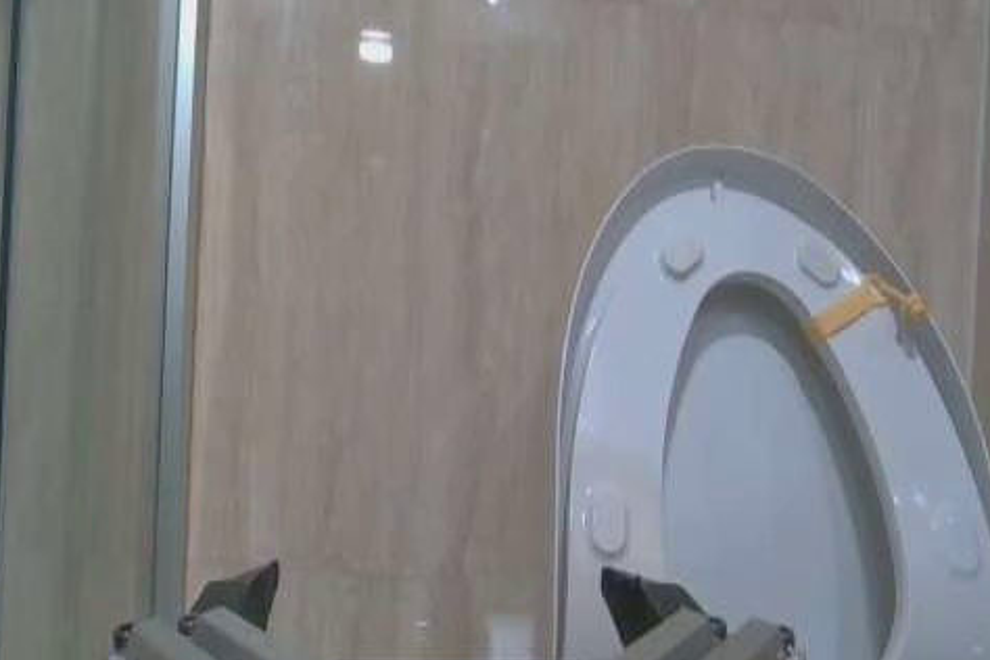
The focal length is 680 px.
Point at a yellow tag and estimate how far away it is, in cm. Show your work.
Location: (876, 291)
Edges: (822, 311), (919, 294)
Size in pixels = sqrt((919 - 822)**2 + (311 - 294)**2) = 98 px
True size ~ 8.5 cm
Depth = focal length * true size / size in pixels = 680 * 8.5 / 98 = 59.0 cm
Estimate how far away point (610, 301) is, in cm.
61.9
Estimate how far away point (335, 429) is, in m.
0.847
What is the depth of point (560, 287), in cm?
88.4
